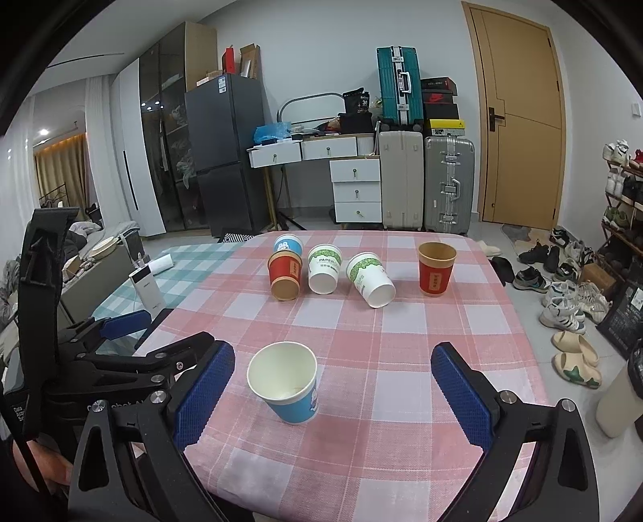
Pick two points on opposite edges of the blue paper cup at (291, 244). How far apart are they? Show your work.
True span ≈ 6.7 cm
Opposite edges: (274, 241), (302, 246)
Span in pixels = √((302 - 274)² + (246 - 241)²) = 28 px
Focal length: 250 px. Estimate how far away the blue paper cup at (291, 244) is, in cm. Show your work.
Distance from the camera = focal length · true span / span in pixels = 250 · 6.7 / 28 = 59.8 cm
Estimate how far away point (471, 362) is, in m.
0.289
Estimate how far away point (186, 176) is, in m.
2.235
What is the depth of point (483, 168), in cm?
192.4
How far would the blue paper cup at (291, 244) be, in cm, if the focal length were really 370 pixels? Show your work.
Distance from the camera = focal length · true span / span in pixels = 370 · 6.7 / 28 = 88.5 cm
